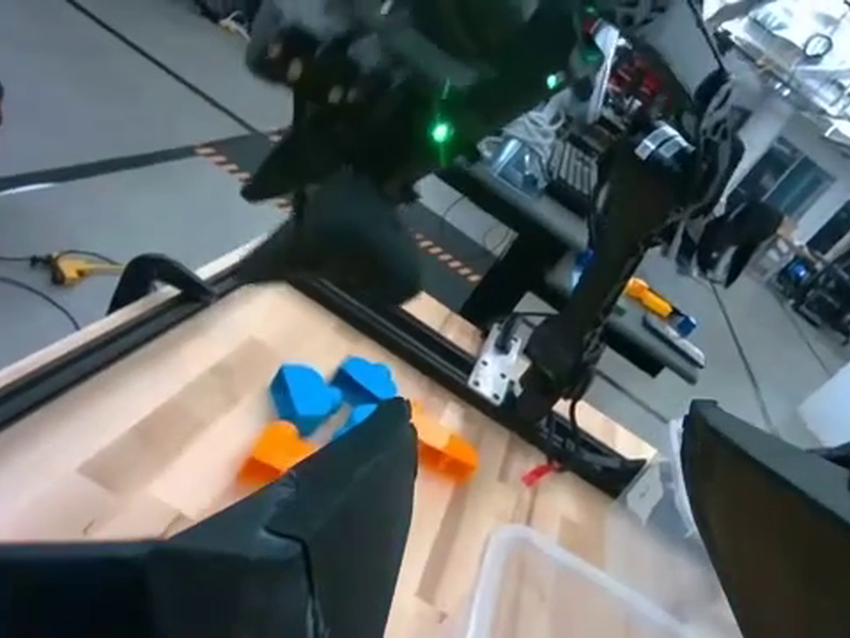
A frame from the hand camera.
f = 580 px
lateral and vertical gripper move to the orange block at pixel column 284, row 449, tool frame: Left: 7.5 inches, then down: 8.1 inches.
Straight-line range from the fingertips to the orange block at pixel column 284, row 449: 16.7 inches.
